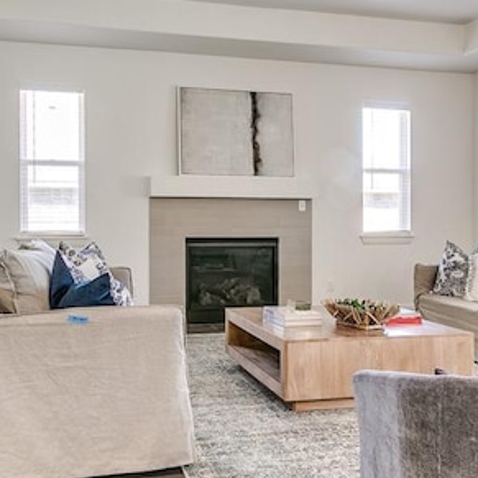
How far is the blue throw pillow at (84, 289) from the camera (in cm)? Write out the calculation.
Edges: (49, 281), (111, 281)
Actual span ~ 25.8 cm
Apparent span = 111 - 49 = 62 px
Focal length ~ 640 px
Distance = focal length * actual span / apparent span = 640 * 25.8 / 62 = 266.3 cm
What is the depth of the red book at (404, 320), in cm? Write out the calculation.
Edges: (385, 323), (422, 319)
Actual span ~ 23.1 cm
Apparent span = sqrt((422 - 385)**2 + (323 - 319)**2) = 37 px
Distance = focal length * actual span / apparent span = 640 * 23.1 / 37 = 399.6 cm
